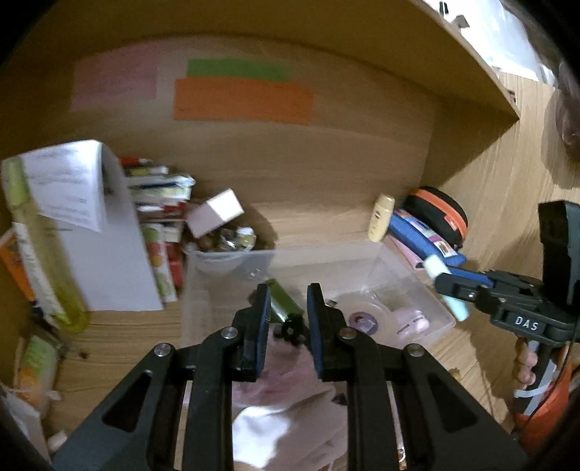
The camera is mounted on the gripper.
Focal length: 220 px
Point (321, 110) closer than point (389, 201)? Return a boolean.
true
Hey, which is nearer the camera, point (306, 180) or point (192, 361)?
point (192, 361)
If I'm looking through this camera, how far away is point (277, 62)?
~25.2 cm
